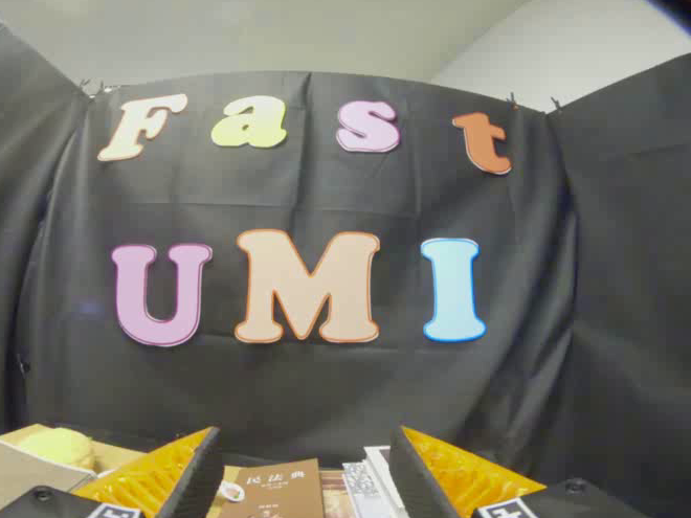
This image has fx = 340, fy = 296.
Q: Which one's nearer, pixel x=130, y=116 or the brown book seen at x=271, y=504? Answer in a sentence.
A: Out of pixel x=130, y=116 and the brown book seen at x=271, y=504, closest to the camera is the brown book seen at x=271, y=504.
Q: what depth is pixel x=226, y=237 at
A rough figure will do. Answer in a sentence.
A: From where the picture was taken, pixel x=226, y=237 is about 0.92 meters away.
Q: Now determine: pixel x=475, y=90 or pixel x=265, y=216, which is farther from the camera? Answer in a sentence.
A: In this photo, of pixel x=475, y=90 and pixel x=265, y=216, the more distant one is pixel x=475, y=90.
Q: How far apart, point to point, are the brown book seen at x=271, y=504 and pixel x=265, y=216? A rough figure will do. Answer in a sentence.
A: The 3D distance between the brown book seen at x=271, y=504 and pixel x=265, y=216 comes to 0.81 meters.
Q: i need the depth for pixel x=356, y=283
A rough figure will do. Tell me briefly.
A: The camera sees pixel x=356, y=283 at a depth of 0.91 meters.
